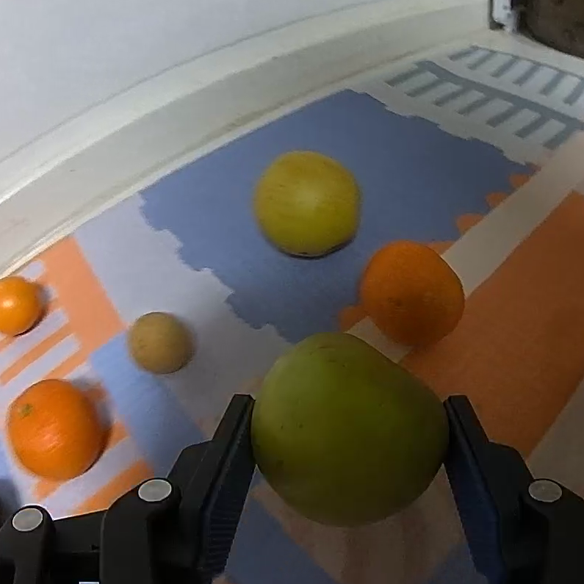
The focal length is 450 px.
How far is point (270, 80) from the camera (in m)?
0.326
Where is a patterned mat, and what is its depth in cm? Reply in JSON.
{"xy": [538, 292], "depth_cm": 18.9}
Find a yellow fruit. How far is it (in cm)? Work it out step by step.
Location: (307, 203)
Endpoints: (252, 204), (361, 204)
Apparent size = 361 - 252 = 109 px
Real size ≈ 4.9 cm
Distance from the camera = focal length × real size / apparent size = 450 × 4.9 / 109 = 20.2 cm
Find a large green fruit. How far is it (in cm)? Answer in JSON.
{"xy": [347, 453], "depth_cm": 9.4}
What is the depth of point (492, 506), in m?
0.077
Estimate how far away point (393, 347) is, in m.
0.177
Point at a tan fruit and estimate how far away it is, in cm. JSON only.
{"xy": [161, 343], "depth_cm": 16.6}
